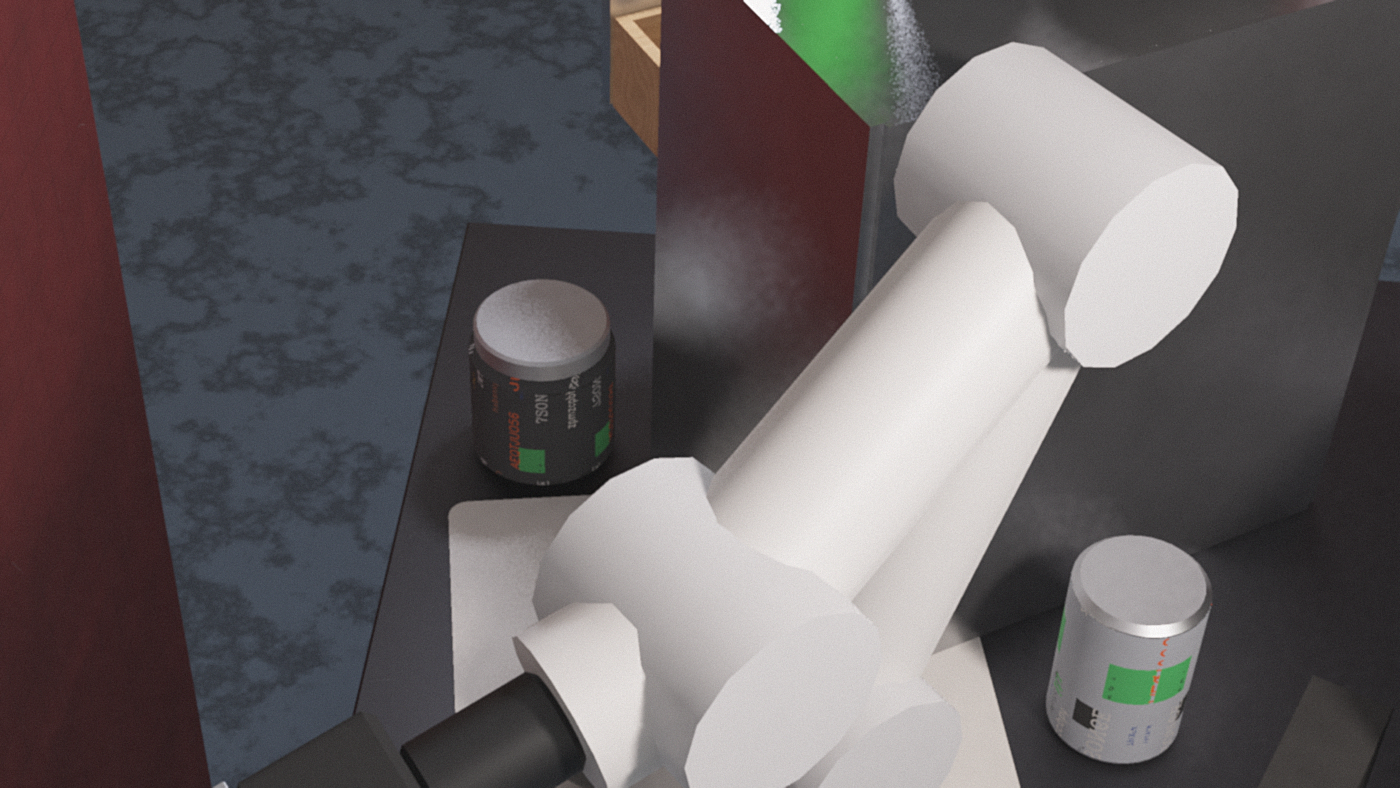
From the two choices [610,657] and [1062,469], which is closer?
[610,657]

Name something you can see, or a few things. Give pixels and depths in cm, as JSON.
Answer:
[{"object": "jar", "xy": [542, 382], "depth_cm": 132.8}]

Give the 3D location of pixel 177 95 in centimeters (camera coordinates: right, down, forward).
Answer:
(-67.3, -38.4, 290.0)

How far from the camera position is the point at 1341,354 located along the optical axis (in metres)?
1.301

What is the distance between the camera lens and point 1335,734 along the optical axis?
116.6 cm

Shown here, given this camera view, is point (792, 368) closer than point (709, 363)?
Yes

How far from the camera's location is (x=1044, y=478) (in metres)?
1.235

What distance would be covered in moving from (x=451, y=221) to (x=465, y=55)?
1.197 ft

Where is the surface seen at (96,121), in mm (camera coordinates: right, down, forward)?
(-764, -345, 2850)

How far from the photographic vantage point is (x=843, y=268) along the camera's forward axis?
1.074 meters

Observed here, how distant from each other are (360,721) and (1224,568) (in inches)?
25.24

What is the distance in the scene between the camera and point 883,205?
1039 millimetres

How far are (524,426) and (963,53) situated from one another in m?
0.409

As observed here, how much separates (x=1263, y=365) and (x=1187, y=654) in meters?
0.186

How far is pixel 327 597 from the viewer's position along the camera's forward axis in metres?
2.248

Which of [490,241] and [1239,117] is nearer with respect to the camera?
[1239,117]

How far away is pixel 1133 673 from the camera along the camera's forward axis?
118.0cm

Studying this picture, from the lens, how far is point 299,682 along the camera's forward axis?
2.163 meters
